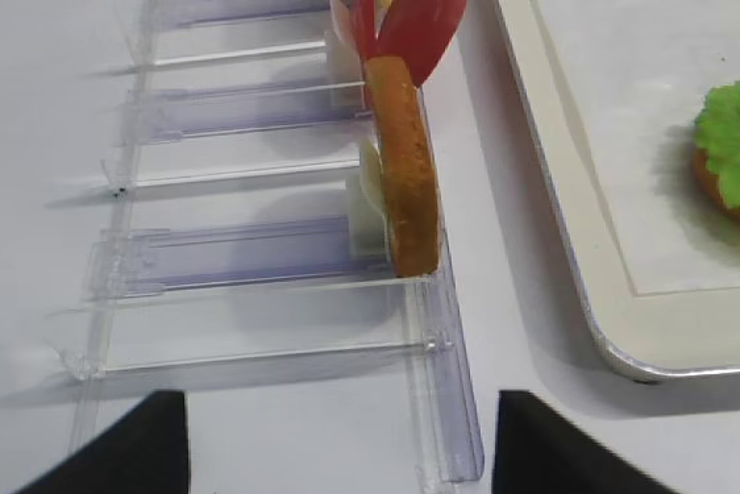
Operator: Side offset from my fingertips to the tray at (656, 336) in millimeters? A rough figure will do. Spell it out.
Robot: right: one hundred forty-five millimetres
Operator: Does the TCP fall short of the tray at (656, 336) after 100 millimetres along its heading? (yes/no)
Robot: yes
